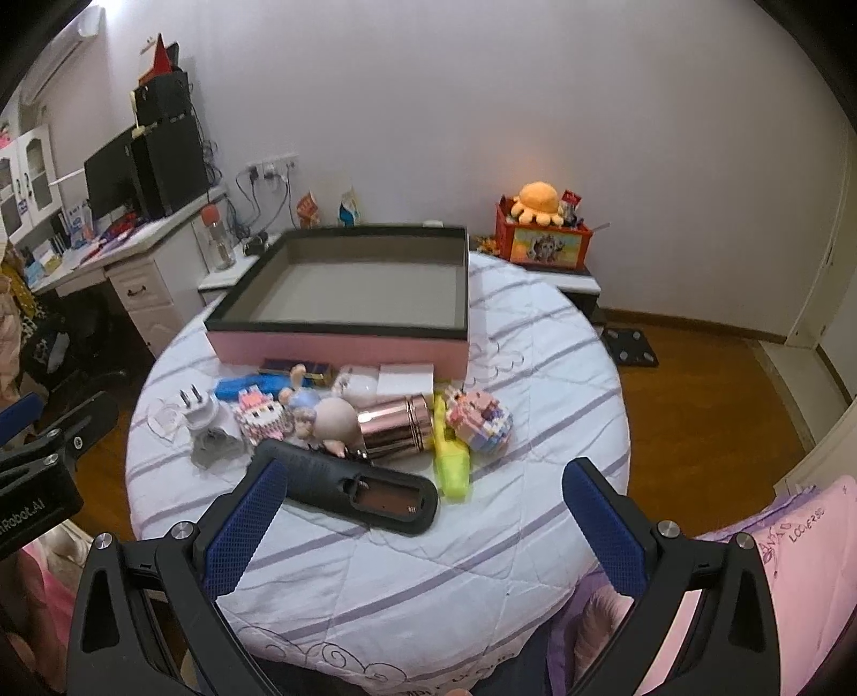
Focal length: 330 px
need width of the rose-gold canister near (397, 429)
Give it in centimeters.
5.2 cm
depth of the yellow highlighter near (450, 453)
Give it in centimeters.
24.6 cm
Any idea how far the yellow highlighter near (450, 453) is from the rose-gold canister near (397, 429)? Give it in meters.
0.046 m
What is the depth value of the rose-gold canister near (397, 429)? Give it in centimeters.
23.8 cm
